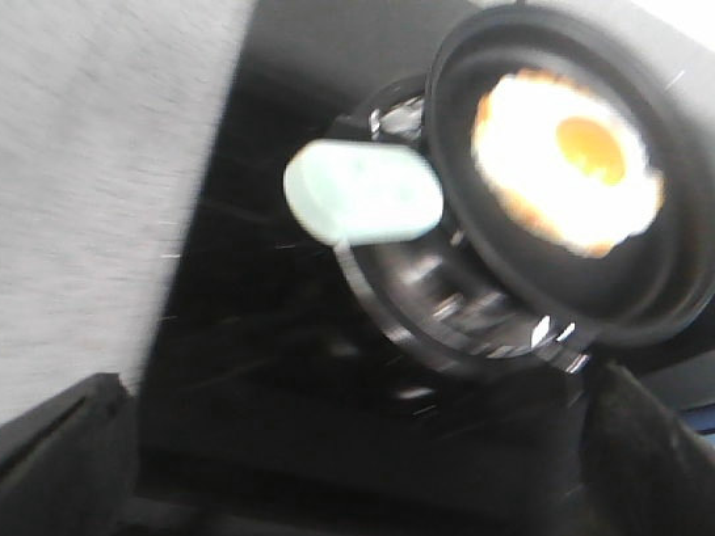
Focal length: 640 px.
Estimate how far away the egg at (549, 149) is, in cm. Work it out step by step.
Actual size ≈ 9.8 cm
Edge pixels: (490, 90), (634, 234)
Size in the image = √((634 - 490)² + (234 - 90)²) = 204 px
Depth = focal length × actual size / size in the image = 640 × 9.8 / 204 = 30.7 cm
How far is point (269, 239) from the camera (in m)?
0.302
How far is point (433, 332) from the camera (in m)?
0.313
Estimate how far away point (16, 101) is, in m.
0.271
